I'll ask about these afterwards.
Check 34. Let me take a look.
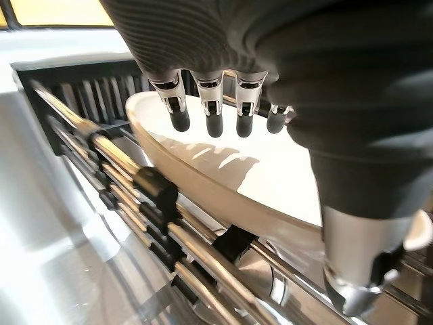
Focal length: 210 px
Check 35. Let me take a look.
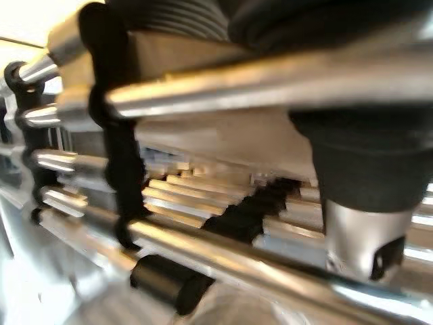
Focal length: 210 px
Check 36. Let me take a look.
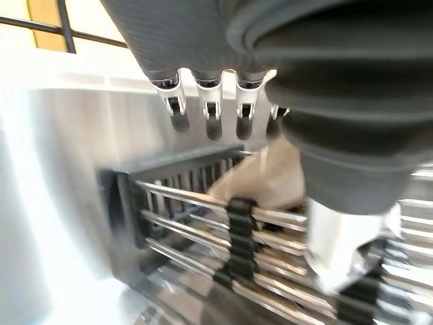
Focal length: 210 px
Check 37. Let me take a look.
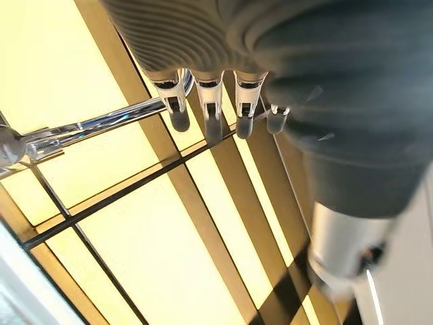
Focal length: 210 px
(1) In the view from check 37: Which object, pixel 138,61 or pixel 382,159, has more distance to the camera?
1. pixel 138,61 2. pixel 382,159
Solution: 1
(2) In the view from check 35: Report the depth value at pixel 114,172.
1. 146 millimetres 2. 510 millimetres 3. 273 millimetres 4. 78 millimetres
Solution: 4
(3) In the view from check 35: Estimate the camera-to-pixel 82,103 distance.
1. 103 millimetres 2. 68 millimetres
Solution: 2
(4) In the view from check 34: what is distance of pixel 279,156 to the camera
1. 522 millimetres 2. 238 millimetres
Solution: 2
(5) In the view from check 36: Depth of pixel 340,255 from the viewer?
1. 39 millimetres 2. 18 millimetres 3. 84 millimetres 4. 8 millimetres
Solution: 3
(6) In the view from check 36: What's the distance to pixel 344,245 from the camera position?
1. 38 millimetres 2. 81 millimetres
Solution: 2
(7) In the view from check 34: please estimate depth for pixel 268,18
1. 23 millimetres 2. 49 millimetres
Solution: 2
